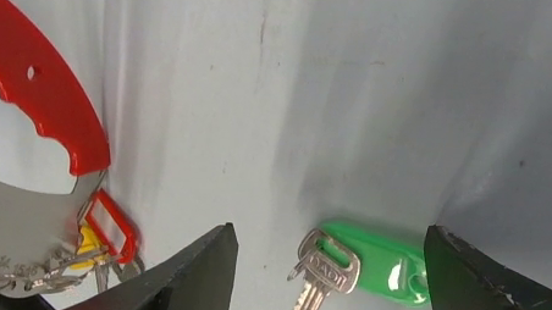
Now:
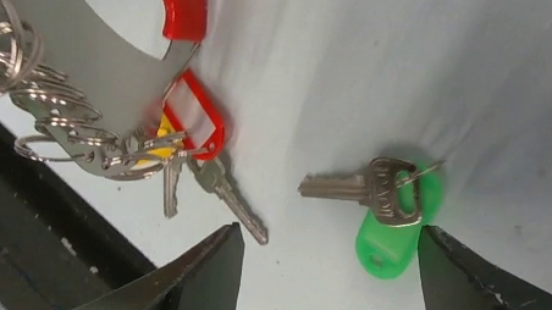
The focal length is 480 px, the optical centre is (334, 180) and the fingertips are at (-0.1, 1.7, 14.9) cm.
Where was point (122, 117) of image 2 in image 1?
[40, 246]
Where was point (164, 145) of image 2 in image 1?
[84, 260]
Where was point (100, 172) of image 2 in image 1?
[24, 294]
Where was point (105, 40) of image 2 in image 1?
[11, 199]
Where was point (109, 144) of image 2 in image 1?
[29, 271]
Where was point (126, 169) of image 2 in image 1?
[50, 284]
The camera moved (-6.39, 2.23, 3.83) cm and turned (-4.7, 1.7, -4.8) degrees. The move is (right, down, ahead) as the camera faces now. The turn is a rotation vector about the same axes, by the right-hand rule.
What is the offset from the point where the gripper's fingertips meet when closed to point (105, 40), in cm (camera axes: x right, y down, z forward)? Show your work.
Match in image 1: (11, 199)
Lens distortion: small
Without the rotation = (11, 199) rotated by (4.7, -1.7, 4.8) degrees = (-10, 131)
Parallax in x = -10 − 105 = -115 px
Pixels from centre = -10 − 334 = -344 px
Depth = (focal length × move right − pixels from centre × move ahead) ÷ parallax = (480 × (-6.39) − (-344) × 3.83) ÷ (-115) = (-3067.2 − (-1317.52)) ÷ (-115) = -1749.68 ÷ (-115) = 15.2 cm
Right of the camera = (x − centre x) × depth ÷ focal length = (105 − 334) × 15.2 ÷ 480 = -7.3 cm
Down from the camera = (y − centre y) × depth ÷ focal length = (40 − 180) × 15.2 ÷ 480 = -4.4 cm
Offset = (right, down, depth) − fingertips = (-7.3, -4.4, 15.2) − (-0.1, 1.7, 14.9) = (-7.2, -6.1, 0.3) cm
Between the fingers? no
